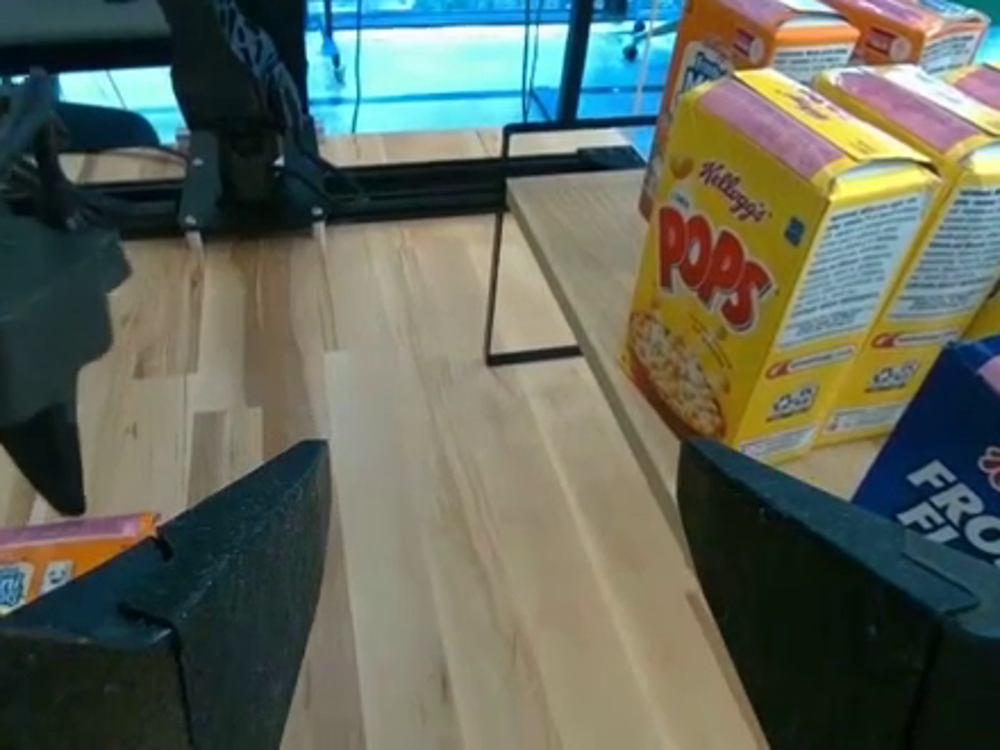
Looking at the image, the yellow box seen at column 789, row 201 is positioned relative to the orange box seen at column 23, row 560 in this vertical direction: up.
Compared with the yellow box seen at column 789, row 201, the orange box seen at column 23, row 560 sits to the left in the photo.
